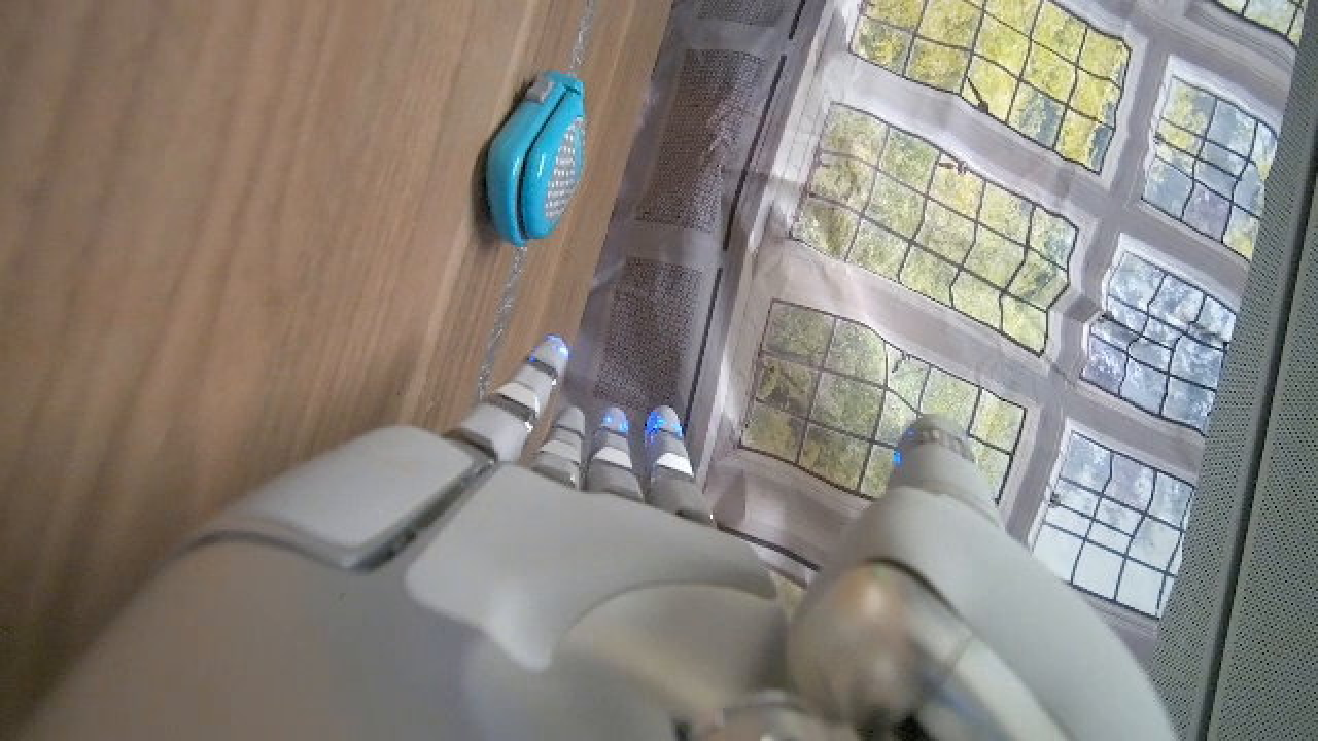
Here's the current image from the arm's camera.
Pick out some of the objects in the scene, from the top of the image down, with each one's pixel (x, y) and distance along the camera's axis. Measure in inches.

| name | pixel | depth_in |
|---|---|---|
| leaded glass window | [1034, 66] | 21.8 |
| grey perforated panel | [711, 101] | 21.2 |
| teal plastic device | [536, 161] | 8.5 |
| grey perforated panel | [567, 171] | 9.5 |
| leaded glass window | [882, 198] | 20.3 |
| grey perforated panel | [651, 324] | 21.2 |
| leaded glass window | [1160, 342] | 23.2 |
| leaded glass window | [835, 400] | 19.4 |
| leaded glass window | [1113, 525] | 22.3 |

